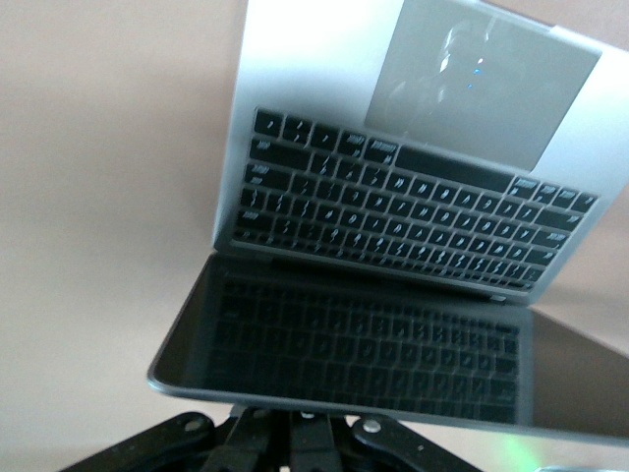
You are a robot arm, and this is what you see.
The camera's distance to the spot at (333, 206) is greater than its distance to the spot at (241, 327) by 74 millimetres.
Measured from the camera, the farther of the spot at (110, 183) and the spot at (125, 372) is the spot at (125, 372).
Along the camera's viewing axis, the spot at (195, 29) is 218 millimetres out.
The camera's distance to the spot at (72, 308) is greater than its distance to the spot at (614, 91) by 63 millimetres.
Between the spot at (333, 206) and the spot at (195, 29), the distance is 144 millimetres.
